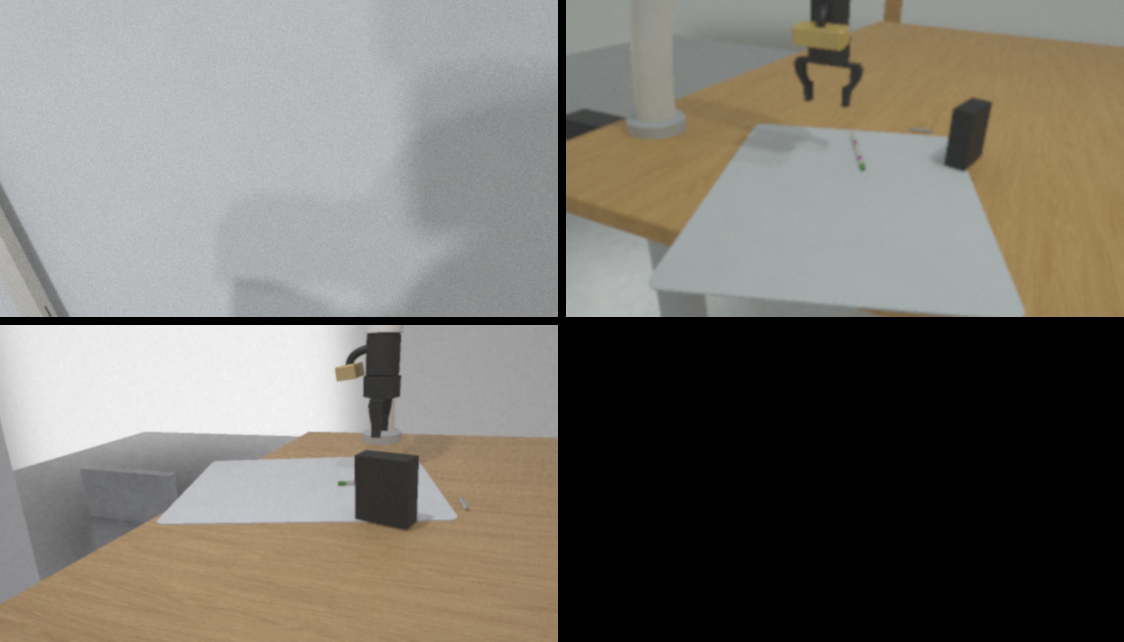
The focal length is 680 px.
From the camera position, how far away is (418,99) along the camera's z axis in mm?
170

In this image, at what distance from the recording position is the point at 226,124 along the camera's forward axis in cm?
16.5

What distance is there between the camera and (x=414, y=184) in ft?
0.564

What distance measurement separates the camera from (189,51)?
16.3cm

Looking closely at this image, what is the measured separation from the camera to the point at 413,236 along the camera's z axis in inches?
6.83

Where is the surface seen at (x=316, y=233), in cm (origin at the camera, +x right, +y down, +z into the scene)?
(0.9, 1.9, 17.1)

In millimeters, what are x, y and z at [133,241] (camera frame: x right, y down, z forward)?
(-36, 21, 166)

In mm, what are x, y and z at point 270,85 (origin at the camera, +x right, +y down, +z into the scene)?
(-2, -18, 166)

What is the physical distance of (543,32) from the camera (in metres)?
0.171

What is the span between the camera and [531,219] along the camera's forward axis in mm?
176

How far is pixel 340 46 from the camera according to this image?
166mm

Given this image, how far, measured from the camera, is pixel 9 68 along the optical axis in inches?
6.24
